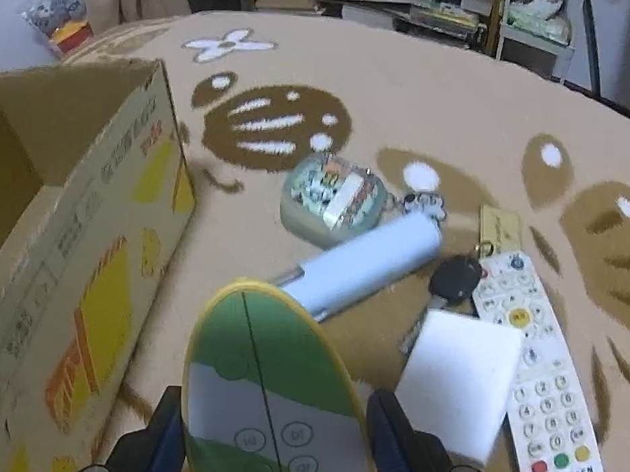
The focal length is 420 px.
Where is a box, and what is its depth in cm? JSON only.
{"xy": [65, 275], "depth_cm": 14.0}
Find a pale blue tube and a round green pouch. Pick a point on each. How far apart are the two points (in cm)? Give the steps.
Pale blue tube: at (368, 265), depth ≈ 20.7 cm
Round green pouch: at (334, 198), depth ≈ 22.6 cm
Offset across the image ≈ 4.1 cm
Depth offset = 22.6 - 20.7 = 1.9 cm
Total distance = √(offset across the image² + depth offset²) = √(4.1² + 1.9²) = 4.5 cm
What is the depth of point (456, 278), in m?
0.21
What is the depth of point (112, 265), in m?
0.18
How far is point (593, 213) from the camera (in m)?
0.23
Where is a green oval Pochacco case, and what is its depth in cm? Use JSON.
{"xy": [281, 450], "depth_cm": 10.5}
